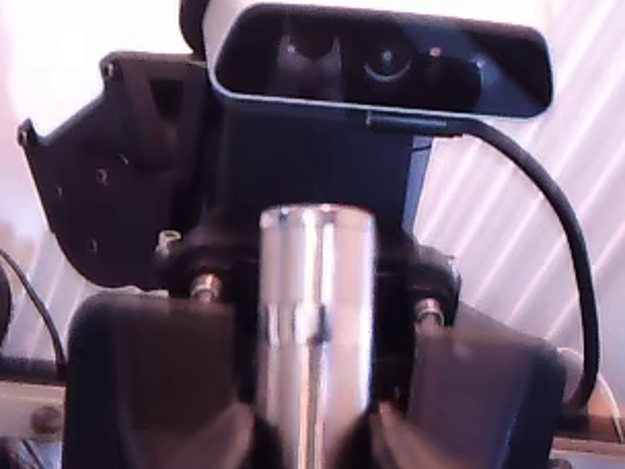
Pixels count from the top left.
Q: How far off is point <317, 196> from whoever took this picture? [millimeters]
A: 221 millimeters
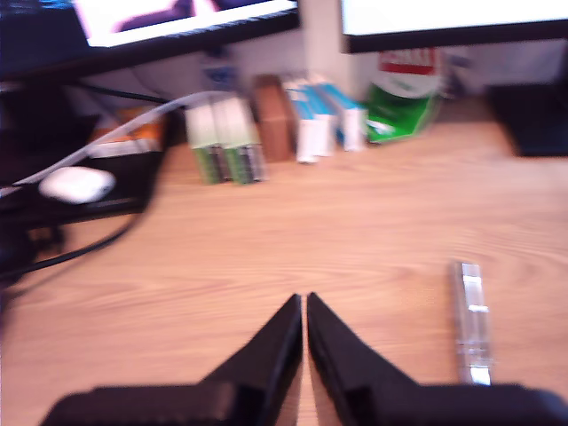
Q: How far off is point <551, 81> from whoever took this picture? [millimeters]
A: 553 millimeters
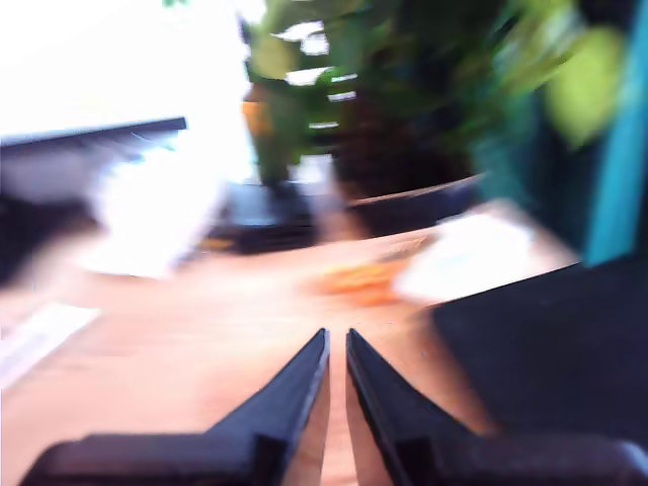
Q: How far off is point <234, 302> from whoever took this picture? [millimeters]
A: 358 millimeters
